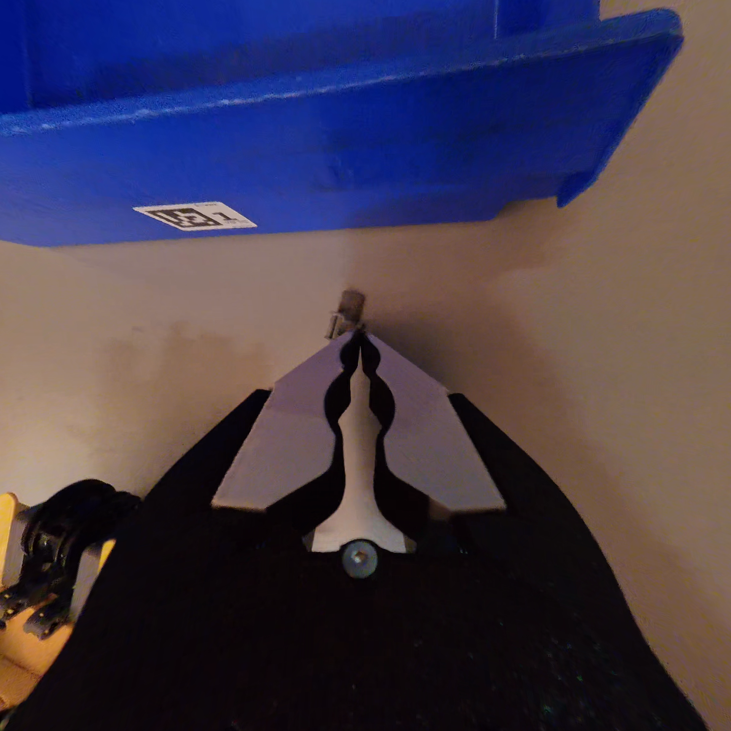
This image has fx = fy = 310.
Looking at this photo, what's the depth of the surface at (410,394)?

0.095 m.

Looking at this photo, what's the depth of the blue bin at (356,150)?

0.079 m.

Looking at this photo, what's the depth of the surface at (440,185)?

0.101 m.

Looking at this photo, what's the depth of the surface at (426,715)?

0.037 m.

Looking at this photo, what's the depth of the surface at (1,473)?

0.206 m.

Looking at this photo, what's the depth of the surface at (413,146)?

0.077 m.

